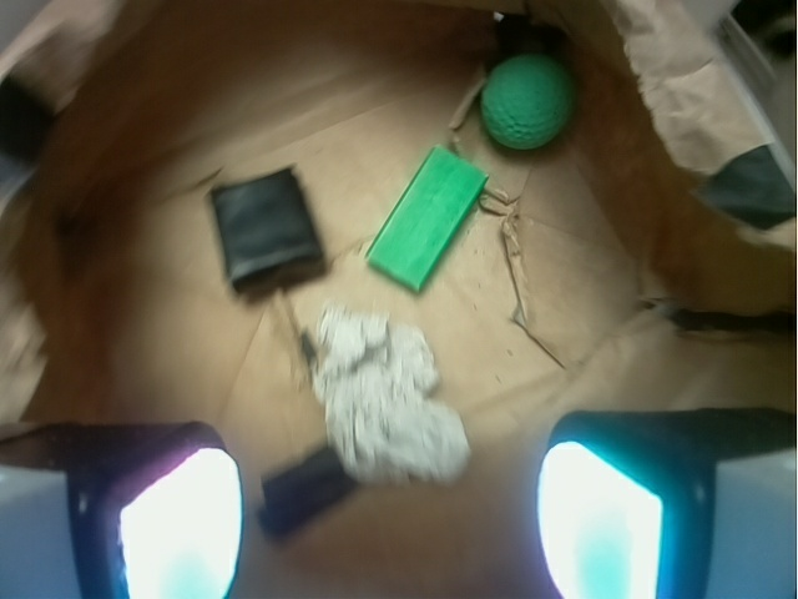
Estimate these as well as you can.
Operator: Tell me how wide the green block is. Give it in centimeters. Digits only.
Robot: 3
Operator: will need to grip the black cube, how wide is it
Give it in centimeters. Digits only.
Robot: 4
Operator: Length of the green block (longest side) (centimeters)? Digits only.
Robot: 7
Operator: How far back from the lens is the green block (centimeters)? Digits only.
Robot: 19
